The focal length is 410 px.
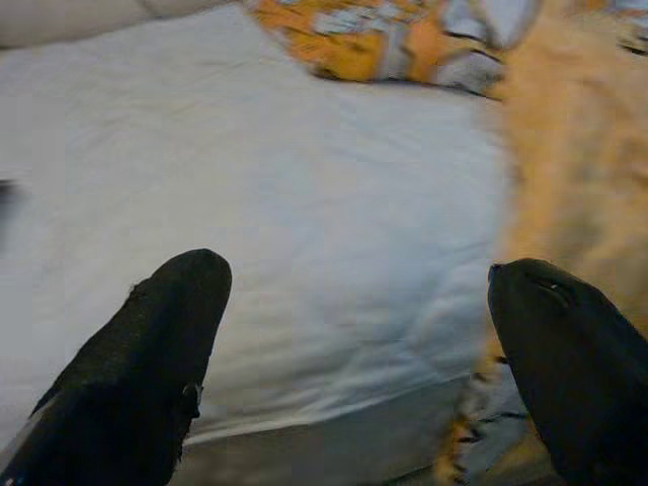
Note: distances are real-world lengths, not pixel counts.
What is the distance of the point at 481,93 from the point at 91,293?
0.519 meters

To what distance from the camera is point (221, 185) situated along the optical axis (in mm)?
486

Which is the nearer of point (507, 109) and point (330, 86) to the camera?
point (507, 109)

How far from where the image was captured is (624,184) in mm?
373

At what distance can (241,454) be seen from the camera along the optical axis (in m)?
0.399

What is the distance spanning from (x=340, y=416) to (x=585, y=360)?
1.201 feet

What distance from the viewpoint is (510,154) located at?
445 mm

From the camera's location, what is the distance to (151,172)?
0.528 metres

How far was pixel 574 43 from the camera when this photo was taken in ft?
1.395

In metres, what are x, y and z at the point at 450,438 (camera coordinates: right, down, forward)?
(0.129, 0.205, 0.445)

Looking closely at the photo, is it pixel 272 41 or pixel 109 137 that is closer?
pixel 109 137

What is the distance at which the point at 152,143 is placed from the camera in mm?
587

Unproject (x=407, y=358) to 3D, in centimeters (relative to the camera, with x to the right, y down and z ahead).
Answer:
(7.1, 10.2, 37.9)

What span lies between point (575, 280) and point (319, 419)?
348 mm

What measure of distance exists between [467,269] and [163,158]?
0.410m

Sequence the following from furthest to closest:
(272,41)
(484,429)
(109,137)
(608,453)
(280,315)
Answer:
(272,41), (109,137), (484,429), (280,315), (608,453)

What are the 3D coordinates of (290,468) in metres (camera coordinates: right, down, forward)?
(-0.042, 0.236, 0.444)

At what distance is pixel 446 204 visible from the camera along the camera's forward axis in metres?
0.418

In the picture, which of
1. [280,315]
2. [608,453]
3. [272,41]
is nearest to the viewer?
[608,453]

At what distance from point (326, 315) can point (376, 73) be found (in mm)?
415

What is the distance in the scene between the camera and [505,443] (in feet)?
1.468

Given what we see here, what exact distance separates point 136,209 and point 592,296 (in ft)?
1.581

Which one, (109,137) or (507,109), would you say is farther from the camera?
(109,137)
